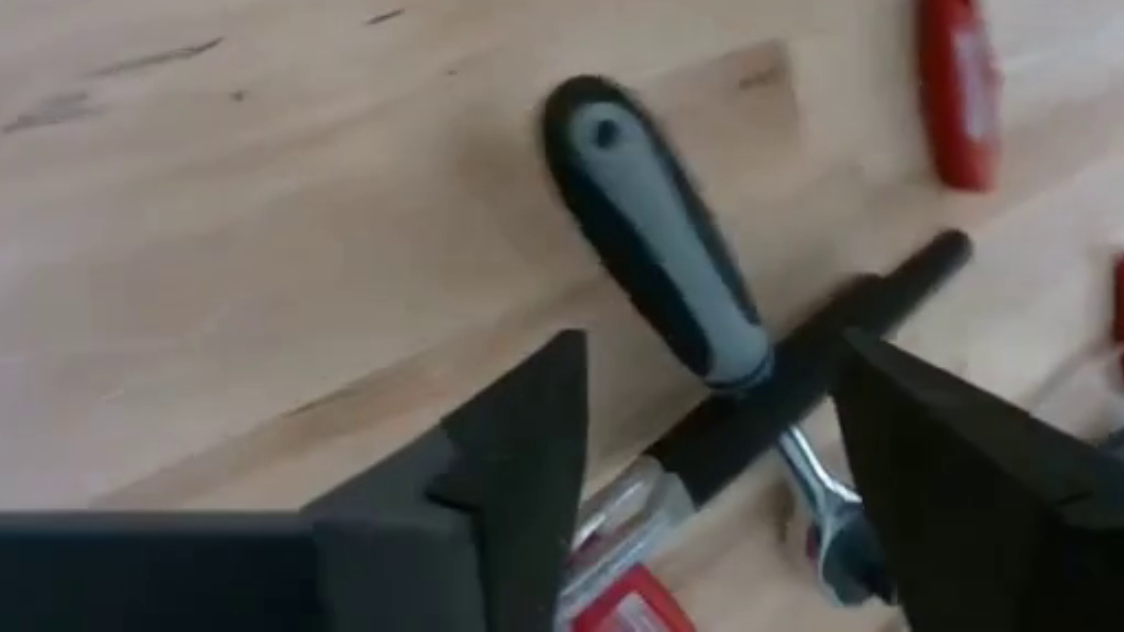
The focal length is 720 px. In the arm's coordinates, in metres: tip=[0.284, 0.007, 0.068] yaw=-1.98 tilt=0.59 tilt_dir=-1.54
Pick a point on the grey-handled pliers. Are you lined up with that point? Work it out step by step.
Grey-handled pliers: pixel (656, 258)
Spot straight below the gripper: (532, 288)
Error right in the picture ≈ 0.010 m
Error up in the picture ≈ 0.011 m
Picture right, in the arm's axes = (cos(yaw), sin(yaw)) = (cos(-1.98), sin(-1.98)) = (-0.398, -0.917)
Picture up, in the arm's axes = (-sin(yaw), cos(yaw)) = (0.917, -0.398)
Move = error right × picture right + error up × picture up = 0.010 × (-0.398, -0.917) + 0.011 × (0.917, -0.398) = (0.006, -0.014) m
Target = tip + move = (0.284, 0.007) + (0.006, -0.014) = (0.290, -0.007) m
Length of the move = √(0.006² + (-0.014)²) = 0.015 m
Lined up (within 0.02 m)? 0.015 < 0.02, so yes
